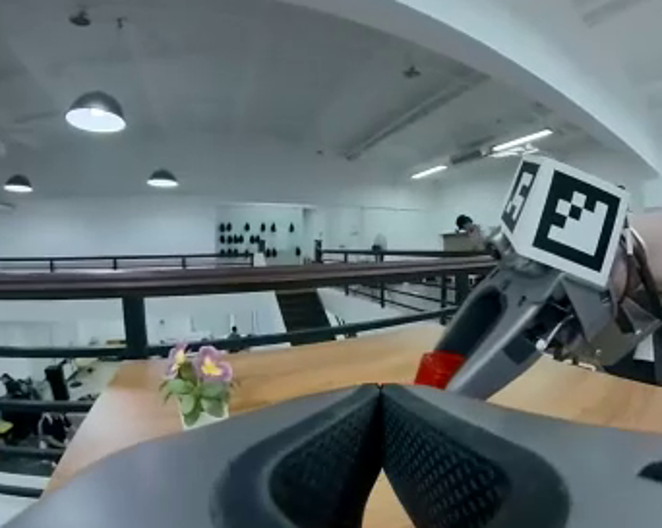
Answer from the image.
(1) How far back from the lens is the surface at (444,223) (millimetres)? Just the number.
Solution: 5102
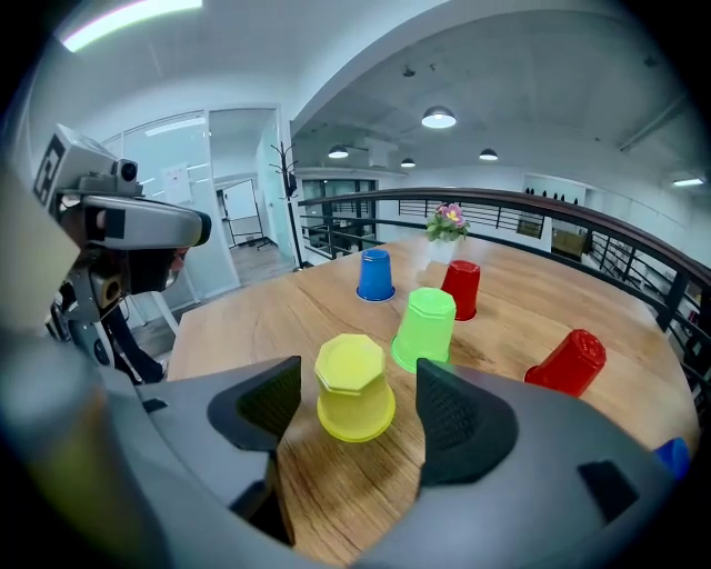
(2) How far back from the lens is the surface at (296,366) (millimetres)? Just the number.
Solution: 84
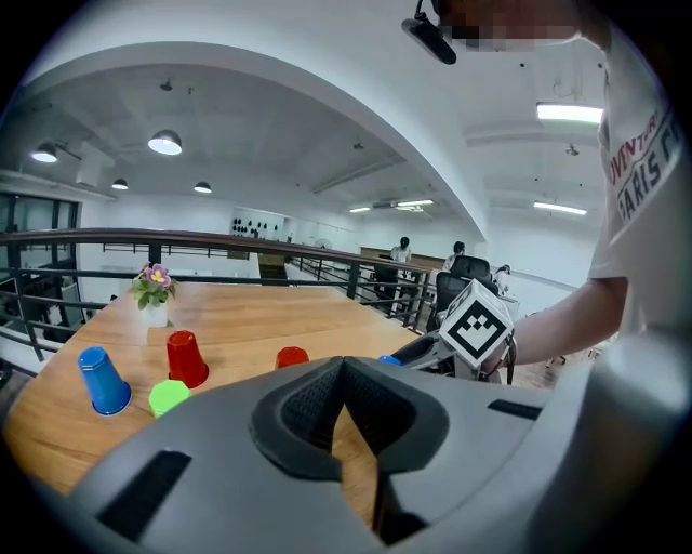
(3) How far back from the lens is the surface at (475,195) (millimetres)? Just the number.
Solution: 2596
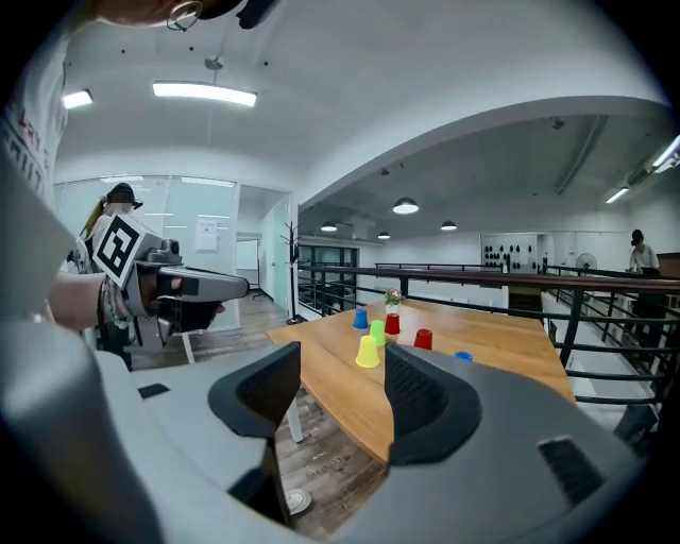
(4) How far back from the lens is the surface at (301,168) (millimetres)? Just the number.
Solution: 2721
